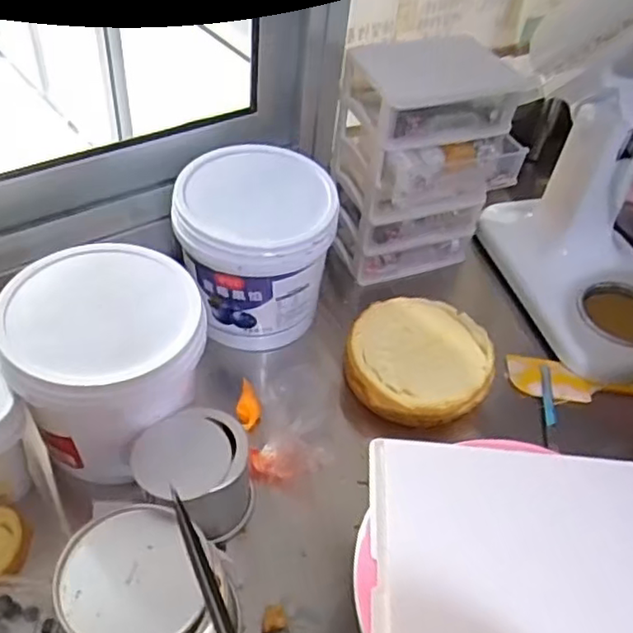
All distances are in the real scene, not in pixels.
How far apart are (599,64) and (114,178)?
0.66 metres

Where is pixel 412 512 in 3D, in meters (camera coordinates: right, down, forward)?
(0.090, 0.183, 0.612)

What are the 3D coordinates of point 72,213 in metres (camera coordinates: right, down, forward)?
(-0.328, -0.138, 0.882)

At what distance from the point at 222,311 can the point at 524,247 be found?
0.47 m

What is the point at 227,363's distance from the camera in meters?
0.89

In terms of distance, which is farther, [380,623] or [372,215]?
[372,215]

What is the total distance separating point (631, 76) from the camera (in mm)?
817

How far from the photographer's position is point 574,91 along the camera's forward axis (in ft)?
2.95

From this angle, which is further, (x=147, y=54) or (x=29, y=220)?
(x=147, y=54)

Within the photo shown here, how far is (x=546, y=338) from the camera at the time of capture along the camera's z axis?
92.8 cm

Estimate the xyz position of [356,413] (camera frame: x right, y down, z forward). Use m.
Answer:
(0.052, 0.126, 0.852)

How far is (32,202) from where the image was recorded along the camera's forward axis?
33.45 inches

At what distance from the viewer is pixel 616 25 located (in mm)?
797

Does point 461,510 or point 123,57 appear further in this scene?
point 123,57

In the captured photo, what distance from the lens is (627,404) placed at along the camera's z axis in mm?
918

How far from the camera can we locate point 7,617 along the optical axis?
59.2cm

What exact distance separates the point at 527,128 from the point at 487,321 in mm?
446

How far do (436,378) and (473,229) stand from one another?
1.007 feet

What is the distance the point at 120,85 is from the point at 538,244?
4.954 ft

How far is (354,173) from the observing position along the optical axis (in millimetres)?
922

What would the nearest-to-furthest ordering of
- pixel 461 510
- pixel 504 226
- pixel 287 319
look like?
1. pixel 461 510
2. pixel 287 319
3. pixel 504 226

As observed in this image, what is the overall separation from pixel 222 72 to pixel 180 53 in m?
0.14

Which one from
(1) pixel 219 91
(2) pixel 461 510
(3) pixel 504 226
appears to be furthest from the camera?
(1) pixel 219 91
